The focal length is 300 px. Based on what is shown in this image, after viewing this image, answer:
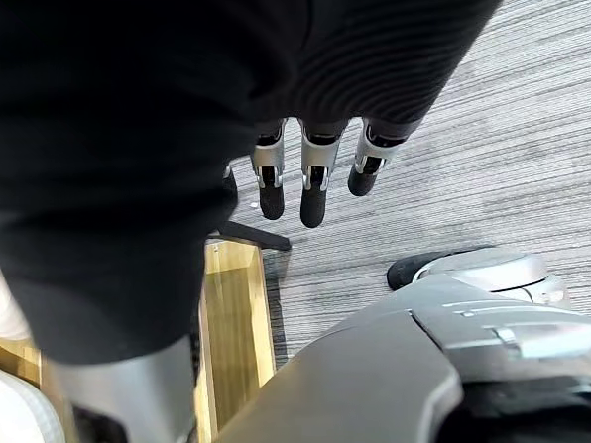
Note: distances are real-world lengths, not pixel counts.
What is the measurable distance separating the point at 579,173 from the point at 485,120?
0.503ft

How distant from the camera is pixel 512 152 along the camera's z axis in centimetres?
47.0

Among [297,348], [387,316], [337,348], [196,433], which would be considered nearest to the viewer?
[196,433]

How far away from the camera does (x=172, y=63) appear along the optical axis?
0.04m

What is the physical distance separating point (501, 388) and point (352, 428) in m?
0.05

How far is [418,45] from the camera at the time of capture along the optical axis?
0.06m

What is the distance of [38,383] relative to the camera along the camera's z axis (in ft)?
0.64

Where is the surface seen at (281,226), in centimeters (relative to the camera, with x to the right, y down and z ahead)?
(-2.9, 1.1, 59.9)

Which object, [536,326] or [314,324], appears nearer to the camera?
[536,326]

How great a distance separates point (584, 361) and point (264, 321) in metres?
0.45

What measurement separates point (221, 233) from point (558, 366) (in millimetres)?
366

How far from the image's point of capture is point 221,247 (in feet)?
1.73

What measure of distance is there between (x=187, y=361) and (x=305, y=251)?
0.51 metres

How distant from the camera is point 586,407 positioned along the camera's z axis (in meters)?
0.07

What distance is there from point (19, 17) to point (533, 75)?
2.075ft

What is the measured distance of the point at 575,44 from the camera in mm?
457

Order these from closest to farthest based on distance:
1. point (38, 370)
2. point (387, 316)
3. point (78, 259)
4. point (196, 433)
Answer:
point (78, 259) → point (196, 433) → point (387, 316) → point (38, 370)

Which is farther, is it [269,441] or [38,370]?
[38,370]

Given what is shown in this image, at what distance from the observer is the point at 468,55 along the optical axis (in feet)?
1.69

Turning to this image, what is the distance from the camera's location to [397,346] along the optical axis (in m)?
0.10

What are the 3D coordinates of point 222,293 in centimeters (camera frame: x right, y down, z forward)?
(-12.6, 12.6, 50.9)

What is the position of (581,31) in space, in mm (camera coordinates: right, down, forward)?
(440, -293, 455)

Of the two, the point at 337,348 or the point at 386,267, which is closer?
the point at 337,348
